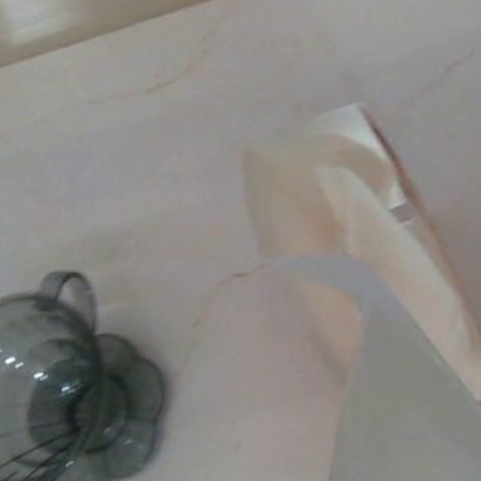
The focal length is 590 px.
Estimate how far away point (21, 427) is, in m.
0.33
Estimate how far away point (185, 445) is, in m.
0.35
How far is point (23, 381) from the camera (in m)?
0.33
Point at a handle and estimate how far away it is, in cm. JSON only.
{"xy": [80, 298], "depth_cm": 32.2}
